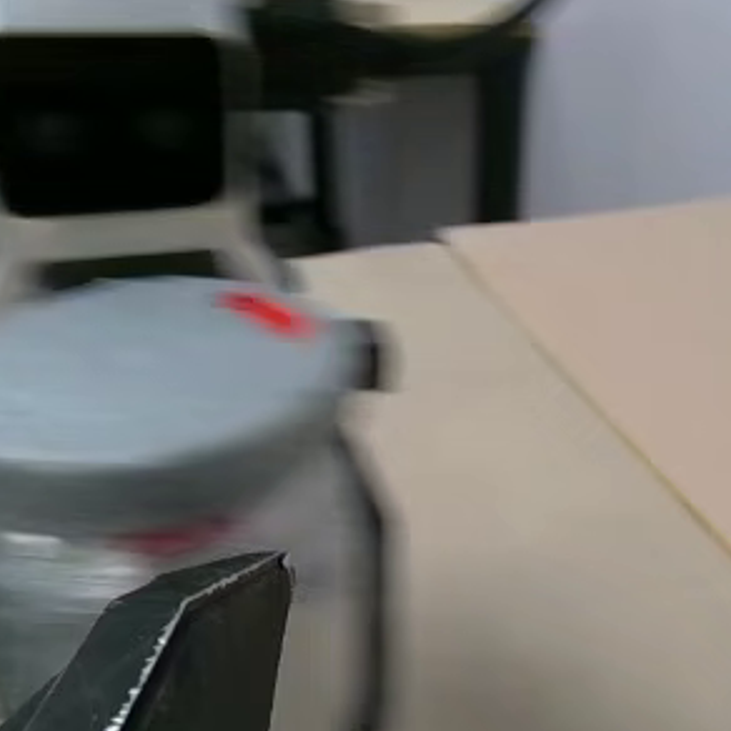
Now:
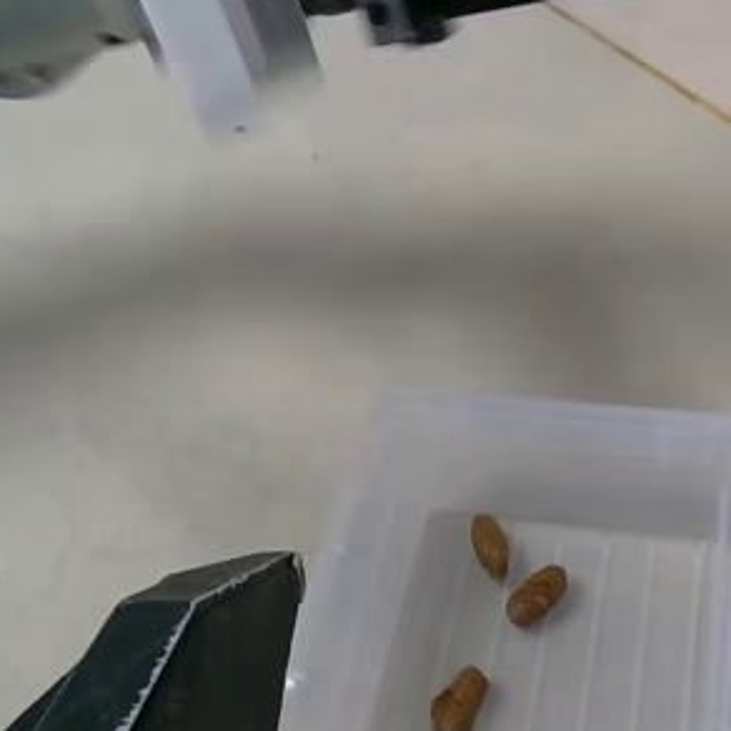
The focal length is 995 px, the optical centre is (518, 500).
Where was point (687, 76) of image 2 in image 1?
out of view
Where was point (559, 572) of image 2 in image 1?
out of view
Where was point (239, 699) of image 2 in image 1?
on the gripper
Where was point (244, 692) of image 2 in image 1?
on the gripper
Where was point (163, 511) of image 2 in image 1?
out of view
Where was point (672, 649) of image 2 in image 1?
out of view
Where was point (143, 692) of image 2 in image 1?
on the gripper
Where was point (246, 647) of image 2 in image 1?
on the gripper
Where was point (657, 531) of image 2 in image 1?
out of view
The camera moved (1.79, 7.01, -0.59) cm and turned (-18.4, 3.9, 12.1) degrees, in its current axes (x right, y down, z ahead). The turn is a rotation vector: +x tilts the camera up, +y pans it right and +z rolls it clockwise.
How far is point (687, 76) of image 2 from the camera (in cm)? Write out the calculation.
In image 1: out of view, so can't triangulate
Depth by eye ≈ 41.8 cm
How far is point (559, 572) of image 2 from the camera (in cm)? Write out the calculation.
In image 1: out of view, so can't triangulate
Depth by eye ≈ 27.9 cm
